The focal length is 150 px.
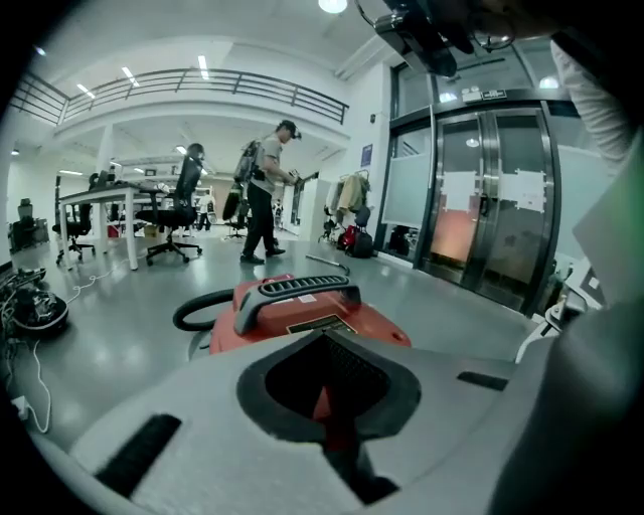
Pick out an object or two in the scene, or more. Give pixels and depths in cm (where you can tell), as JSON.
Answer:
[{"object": "person", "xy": [265, 192], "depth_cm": 151.1}, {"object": "red vacuum cleaner", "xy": [302, 322]}]

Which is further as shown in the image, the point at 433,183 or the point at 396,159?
the point at 396,159

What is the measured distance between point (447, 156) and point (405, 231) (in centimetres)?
145.4

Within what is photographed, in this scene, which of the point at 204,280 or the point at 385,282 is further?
the point at 385,282

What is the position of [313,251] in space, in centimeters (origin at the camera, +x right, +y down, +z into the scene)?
(-13.4, -5.6, 258.6)

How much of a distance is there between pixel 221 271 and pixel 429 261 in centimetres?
272.9

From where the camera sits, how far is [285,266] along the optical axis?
1.651m

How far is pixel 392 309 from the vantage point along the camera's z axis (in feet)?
3.310

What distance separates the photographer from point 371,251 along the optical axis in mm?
2638

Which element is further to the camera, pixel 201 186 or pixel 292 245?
pixel 201 186

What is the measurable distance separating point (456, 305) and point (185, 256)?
275.1 centimetres

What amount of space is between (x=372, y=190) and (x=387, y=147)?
3.349ft

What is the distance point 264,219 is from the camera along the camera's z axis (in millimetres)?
1595

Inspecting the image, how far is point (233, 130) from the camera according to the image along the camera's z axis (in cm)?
262.9

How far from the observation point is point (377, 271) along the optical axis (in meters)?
1.941

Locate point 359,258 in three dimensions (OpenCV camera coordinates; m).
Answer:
(0.666, 0.048, 2.572)

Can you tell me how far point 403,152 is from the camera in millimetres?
2404

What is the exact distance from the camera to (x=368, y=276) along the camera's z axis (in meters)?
1.694
